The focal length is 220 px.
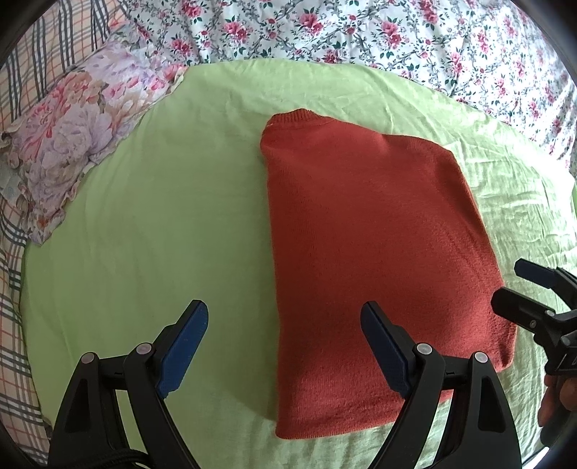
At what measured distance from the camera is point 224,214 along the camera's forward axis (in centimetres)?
21.7

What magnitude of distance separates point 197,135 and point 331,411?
13.38 inches

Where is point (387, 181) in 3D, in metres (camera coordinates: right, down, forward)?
(0.099, -0.057, 0.192)

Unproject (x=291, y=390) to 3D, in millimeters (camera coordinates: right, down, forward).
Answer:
(5, 95, 119)

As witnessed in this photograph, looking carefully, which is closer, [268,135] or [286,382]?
[286,382]

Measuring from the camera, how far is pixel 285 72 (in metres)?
0.30

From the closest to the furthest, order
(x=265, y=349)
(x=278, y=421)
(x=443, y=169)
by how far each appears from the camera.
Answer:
(x=278, y=421) < (x=265, y=349) < (x=443, y=169)

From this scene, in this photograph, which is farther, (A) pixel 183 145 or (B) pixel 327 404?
(A) pixel 183 145

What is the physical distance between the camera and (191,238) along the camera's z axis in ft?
0.68

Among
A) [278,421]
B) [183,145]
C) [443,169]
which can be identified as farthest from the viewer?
[183,145]

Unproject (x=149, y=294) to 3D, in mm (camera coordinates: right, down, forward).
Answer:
(-128, 51, 180)

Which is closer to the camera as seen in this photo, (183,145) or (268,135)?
(268,135)

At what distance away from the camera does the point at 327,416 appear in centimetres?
11.4

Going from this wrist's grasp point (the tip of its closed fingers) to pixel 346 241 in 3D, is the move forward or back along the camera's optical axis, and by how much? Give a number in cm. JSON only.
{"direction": "forward", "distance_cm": 2.5}

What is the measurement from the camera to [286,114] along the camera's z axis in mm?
227

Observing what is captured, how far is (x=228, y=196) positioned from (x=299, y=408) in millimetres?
204

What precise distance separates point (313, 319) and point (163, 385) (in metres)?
0.10

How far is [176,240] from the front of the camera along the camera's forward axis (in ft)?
0.67

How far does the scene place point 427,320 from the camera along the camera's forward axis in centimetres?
13.1

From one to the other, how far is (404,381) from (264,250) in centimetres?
15.9

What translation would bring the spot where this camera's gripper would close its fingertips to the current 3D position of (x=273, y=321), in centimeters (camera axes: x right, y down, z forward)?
(-0.8, 3.0, 4.0)

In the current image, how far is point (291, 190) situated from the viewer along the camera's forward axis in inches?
6.96

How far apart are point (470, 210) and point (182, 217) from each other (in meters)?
0.30

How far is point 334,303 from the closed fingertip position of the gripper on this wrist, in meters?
0.03

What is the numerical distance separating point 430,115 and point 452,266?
0.929 ft

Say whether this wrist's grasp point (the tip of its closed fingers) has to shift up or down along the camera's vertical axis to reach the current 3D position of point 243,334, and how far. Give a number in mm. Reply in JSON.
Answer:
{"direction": "down", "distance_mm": 40}

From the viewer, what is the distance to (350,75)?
0.29 meters
